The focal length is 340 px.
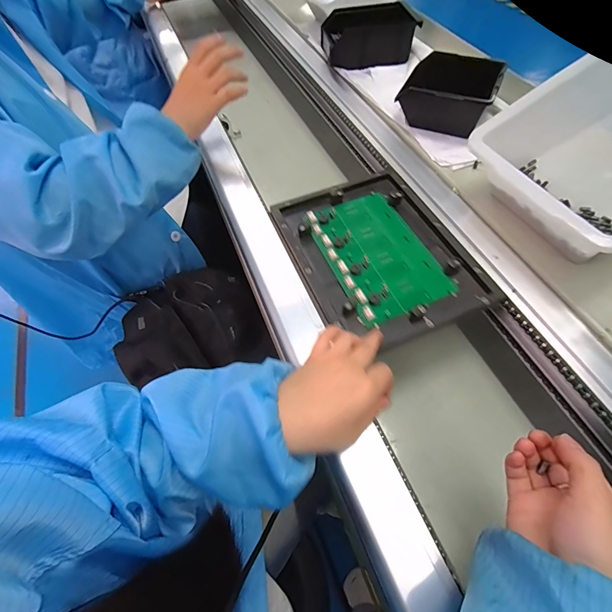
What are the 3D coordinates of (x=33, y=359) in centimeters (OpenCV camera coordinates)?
(-99.3, 19.4, 125.0)

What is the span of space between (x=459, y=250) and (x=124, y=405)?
400 mm

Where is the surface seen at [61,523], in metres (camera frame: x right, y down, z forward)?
(-0.129, 0.114, 0.180)

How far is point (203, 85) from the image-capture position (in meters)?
0.48

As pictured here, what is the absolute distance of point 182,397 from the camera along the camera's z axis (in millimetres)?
291

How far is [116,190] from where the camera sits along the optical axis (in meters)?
0.44

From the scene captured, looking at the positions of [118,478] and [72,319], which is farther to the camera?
[72,319]

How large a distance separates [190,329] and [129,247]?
217mm

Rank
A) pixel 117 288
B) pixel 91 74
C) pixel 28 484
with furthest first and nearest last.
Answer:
pixel 91 74 → pixel 117 288 → pixel 28 484

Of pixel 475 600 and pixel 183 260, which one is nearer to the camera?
pixel 475 600

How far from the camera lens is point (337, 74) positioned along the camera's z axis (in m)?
0.66

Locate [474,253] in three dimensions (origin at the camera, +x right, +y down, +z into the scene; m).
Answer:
(0.204, -0.064, 0.413)

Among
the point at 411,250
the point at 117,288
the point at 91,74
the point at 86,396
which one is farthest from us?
the point at 91,74

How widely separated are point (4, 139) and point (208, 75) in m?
0.26

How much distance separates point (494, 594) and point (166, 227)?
0.69 meters

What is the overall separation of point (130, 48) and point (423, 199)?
52.33 inches

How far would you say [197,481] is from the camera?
0.25 meters

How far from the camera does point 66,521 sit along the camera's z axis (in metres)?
0.18

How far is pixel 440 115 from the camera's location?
0.53m

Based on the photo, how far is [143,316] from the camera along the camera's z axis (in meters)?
0.61

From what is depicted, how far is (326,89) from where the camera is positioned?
661mm
